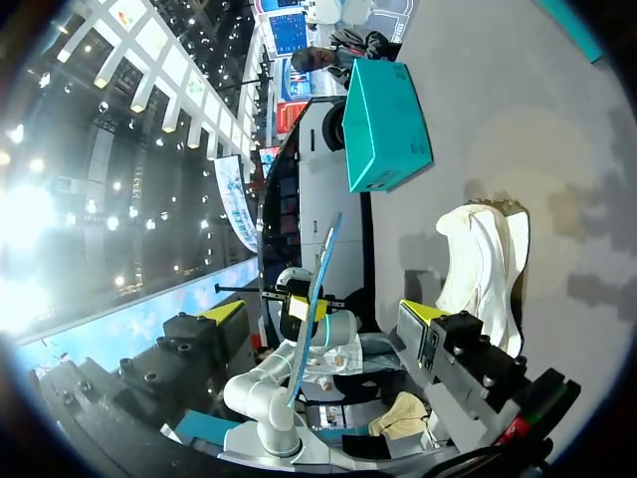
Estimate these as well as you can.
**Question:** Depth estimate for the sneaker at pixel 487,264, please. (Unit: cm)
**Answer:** approx. 17.3 centimetres

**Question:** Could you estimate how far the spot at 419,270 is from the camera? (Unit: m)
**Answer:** approx. 0.519 metres

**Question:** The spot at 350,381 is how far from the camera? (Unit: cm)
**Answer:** approx. 273.4 centimetres

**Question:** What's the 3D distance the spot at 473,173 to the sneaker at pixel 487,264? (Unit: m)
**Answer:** approx. 0.182 metres

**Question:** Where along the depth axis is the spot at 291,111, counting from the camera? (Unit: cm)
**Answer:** approx. 634.9 centimetres

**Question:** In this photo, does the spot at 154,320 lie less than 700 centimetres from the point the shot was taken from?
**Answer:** yes

